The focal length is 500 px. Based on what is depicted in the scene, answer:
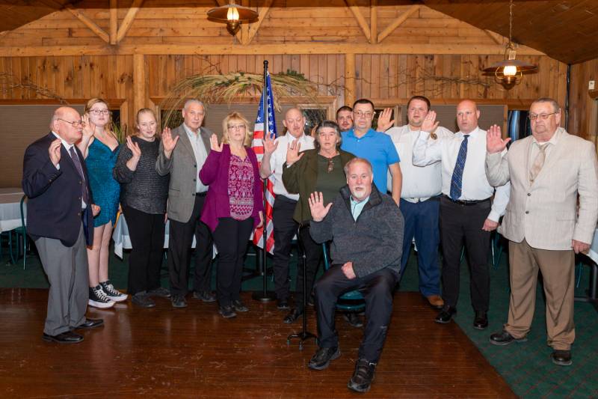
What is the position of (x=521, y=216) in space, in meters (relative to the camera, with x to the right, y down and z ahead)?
(1.48, 0.11, 3.33)

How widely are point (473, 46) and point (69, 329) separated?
727 cm

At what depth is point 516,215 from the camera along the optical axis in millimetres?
3389

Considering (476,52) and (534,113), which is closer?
(534,113)

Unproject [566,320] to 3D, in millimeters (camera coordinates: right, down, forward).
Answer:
(1761, 791, 3297)

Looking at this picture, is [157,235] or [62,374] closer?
[62,374]

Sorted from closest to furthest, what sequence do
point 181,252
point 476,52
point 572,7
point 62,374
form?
point 62,374
point 181,252
point 572,7
point 476,52

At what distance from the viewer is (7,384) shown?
2.87 metres

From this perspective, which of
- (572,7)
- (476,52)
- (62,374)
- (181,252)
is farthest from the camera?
(476,52)

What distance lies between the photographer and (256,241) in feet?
16.0

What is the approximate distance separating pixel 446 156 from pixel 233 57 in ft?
17.7

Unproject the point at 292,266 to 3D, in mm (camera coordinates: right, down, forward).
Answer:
(-76, 801, 5973)

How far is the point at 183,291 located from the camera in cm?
418

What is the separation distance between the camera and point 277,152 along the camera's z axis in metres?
4.18

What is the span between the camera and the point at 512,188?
345cm

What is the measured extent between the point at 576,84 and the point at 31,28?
9007 millimetres

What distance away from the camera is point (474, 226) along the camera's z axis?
371 cm

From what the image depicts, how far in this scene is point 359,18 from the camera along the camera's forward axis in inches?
321

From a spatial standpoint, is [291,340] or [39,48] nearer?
[291,340]

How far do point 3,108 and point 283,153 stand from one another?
22.1ft

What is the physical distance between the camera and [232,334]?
3600 mm

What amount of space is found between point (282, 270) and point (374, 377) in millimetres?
1402

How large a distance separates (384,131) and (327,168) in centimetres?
129
